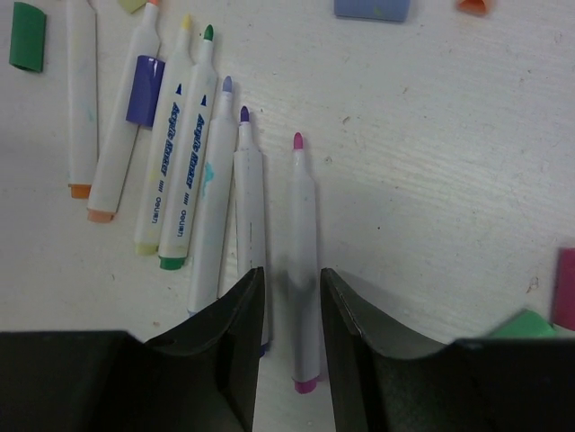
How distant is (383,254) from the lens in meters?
0.152

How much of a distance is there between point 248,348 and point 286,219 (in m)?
0.069

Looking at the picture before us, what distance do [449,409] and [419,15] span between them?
0.153m

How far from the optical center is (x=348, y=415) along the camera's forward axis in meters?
0.083

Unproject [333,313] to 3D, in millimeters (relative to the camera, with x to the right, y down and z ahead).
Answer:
(12, 29, 111)

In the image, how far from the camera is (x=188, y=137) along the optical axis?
157mm

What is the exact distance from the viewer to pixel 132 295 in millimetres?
178

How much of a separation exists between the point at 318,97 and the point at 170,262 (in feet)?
0.328

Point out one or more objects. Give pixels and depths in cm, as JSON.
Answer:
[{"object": "tabletop", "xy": [431, 180], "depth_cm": 14.6}, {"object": "pink-tipped pen", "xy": [304, 225], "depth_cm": 15.2}]

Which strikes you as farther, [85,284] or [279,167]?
[85,284]

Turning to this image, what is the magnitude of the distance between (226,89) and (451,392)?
14.9 centimetres

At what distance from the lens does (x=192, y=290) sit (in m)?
0.160

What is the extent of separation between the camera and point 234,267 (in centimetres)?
16.5

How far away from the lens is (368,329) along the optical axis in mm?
84

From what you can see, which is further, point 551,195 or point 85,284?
point 85,284

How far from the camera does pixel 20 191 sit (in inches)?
7.41

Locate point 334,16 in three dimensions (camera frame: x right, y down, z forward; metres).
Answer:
(0.017, -0.088, 0.150)
